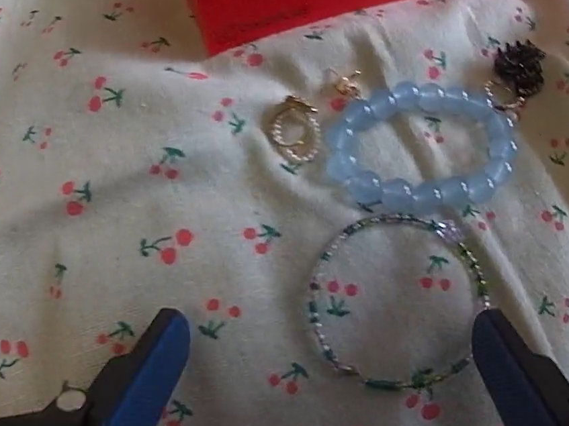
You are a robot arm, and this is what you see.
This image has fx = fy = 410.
**Question:** Considering only the image's vertical axis, to reach the black charm near (518, 64), which way does the small charm near (302, 148) need to move?
**Answer:** up

**Question:** Is the small charm near (302, 148) more than 4 cm wide from edge to edge?
**Answer:** no

**Question:** Which way must the black charm near (518, 64) move to reach the small charm near (302, 148), left or right?
**Answer:** left

